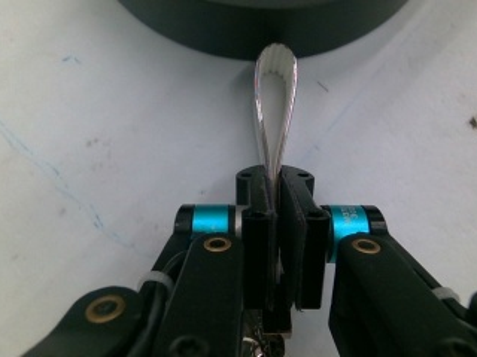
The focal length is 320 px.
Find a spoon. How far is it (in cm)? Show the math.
Position in the image: (275, 97)
Endpoints: (254, 120), (290, 123)
Size in the image = sqrt((290 - 254)^2 + (123 - 120)^2) = 36 px
Real size: about 1.2 cm
Depth = focal length * real size / size in the image = 320 * 1.2 / 36 = 10.7 cm
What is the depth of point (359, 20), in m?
0.11
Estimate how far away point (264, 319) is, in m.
0.08
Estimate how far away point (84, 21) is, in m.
0.13
